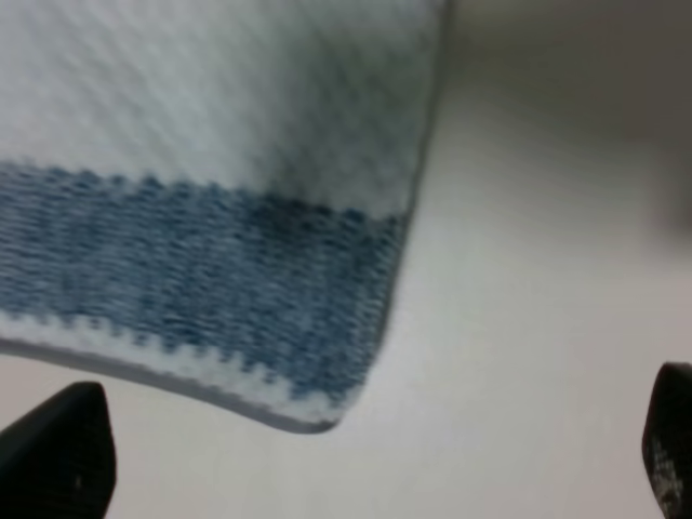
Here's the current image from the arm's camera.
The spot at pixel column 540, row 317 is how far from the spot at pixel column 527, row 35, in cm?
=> approx. 7 cm
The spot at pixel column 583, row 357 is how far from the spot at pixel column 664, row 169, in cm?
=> approx. 5 cm
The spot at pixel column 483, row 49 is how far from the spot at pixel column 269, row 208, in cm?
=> approx. 7 cm
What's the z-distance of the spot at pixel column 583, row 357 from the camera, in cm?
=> approx. 18 cm
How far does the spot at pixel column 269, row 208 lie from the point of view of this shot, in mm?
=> approx. 181 mm
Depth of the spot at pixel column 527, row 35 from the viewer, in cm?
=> approx. 16 cm
